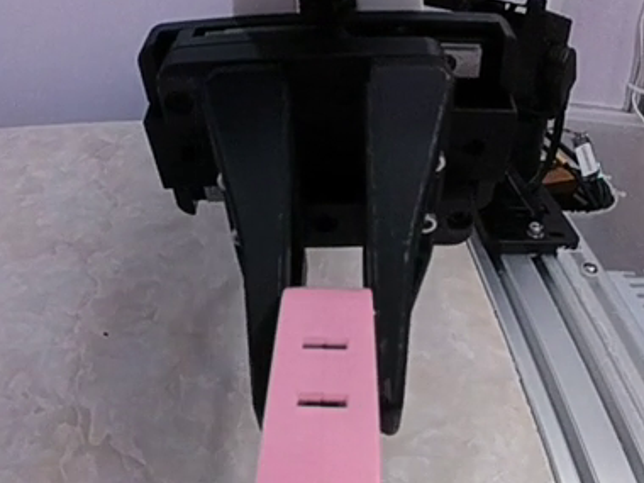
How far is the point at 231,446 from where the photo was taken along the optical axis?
25.1cm

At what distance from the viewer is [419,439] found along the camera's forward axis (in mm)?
259

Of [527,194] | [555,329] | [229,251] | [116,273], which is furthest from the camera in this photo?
[527,194]

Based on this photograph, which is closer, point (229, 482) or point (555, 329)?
point (229, 482)

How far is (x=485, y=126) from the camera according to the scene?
156mm

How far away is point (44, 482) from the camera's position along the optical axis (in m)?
0.226

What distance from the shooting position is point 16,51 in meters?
0.597

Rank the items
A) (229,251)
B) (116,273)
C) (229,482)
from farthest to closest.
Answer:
(229,251) > (116,273) > (229,482)

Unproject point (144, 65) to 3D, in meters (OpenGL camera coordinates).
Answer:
(-0.047, 0.047, -0.151)

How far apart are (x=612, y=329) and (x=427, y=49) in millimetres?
253

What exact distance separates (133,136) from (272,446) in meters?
0.508

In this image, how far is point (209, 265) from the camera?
0.367 meters

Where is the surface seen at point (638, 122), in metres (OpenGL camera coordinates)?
(0.367, 0.141, -0.623)

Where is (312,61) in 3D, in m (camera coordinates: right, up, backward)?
(-0.002, 0.042, -0.137)

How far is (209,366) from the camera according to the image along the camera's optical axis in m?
0.293

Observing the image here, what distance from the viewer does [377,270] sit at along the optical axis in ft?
0.377

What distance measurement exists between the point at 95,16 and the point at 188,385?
0.471 metres

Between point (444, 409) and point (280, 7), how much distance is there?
7.86 inches

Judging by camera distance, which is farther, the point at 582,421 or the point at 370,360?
the point at 582,421

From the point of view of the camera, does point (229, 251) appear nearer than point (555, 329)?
No

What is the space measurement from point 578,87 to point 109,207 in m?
0.537

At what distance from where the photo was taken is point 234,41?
0.142m

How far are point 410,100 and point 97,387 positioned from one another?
22.1cm
